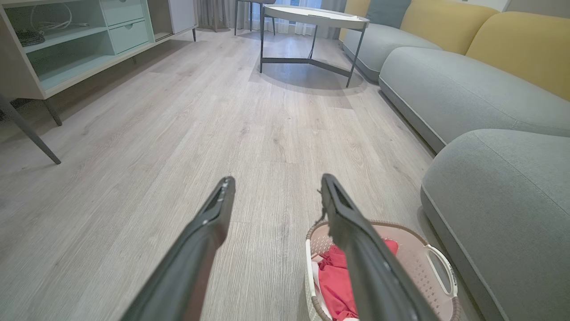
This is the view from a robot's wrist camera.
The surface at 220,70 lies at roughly 1781 millimeters from the camera.
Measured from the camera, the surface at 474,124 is 833 millimeters away.
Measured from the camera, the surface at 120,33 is 1286 millimeters away.
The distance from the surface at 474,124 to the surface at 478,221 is 518 millimeters.
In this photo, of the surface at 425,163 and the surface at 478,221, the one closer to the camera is the surface at 478,221.
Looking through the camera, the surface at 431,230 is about 714 millimeters away.
